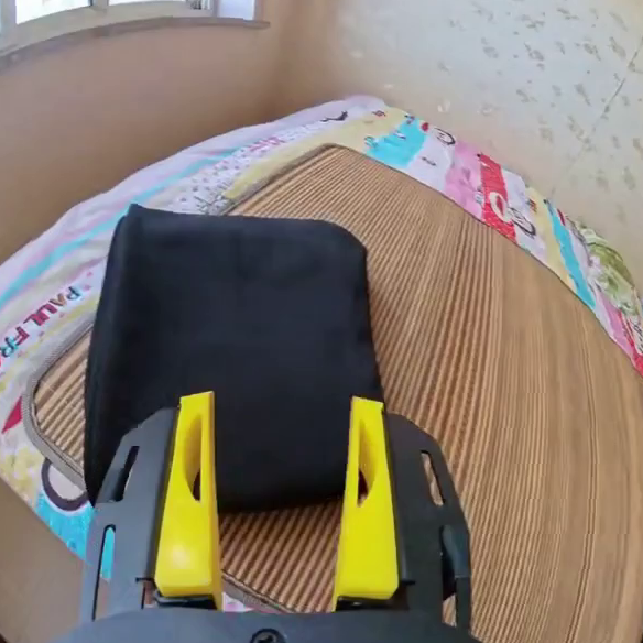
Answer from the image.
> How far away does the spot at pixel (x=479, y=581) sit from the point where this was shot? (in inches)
about 8.2 in
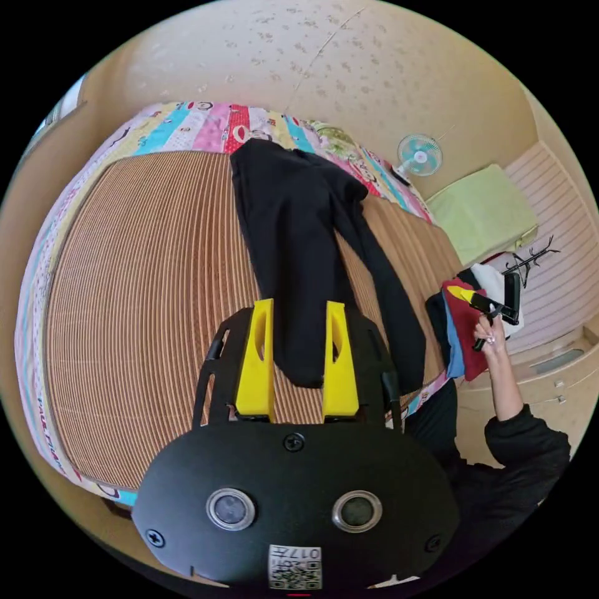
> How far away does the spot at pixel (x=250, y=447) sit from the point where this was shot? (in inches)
about 1.7 in
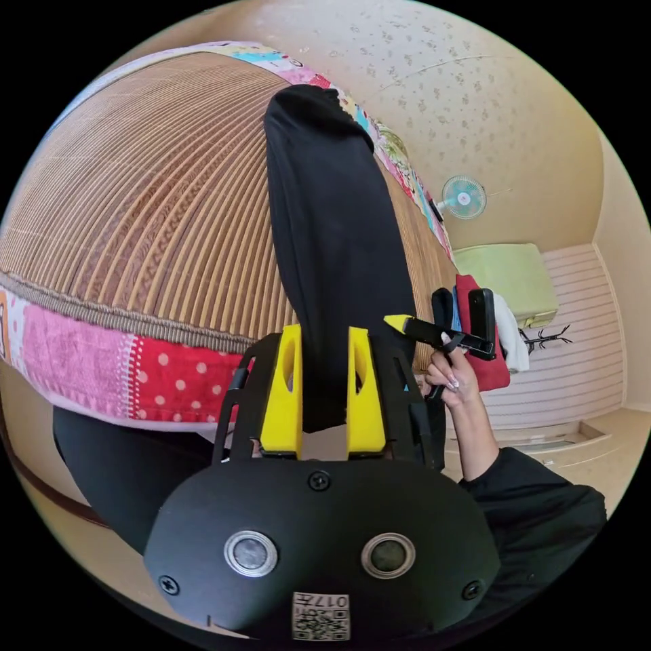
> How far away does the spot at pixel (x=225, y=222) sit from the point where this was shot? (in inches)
about 6.6 in
